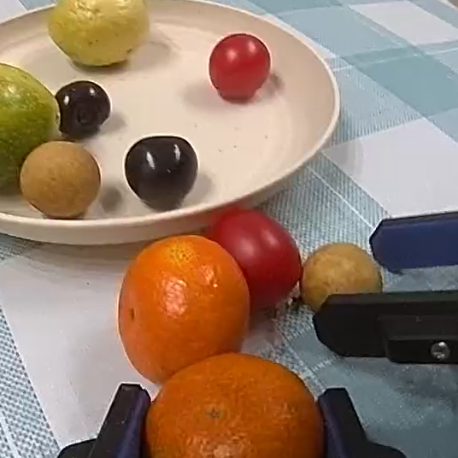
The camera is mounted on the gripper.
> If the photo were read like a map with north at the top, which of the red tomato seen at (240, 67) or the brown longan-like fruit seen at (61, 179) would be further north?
the red tomato
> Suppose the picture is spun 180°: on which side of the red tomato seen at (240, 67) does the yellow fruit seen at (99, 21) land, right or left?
right
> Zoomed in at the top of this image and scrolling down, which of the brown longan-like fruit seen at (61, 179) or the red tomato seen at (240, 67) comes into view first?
the red tomato
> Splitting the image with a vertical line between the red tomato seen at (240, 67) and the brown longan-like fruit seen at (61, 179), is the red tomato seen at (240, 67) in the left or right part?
right
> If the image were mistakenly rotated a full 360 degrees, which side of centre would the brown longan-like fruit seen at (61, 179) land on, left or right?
left
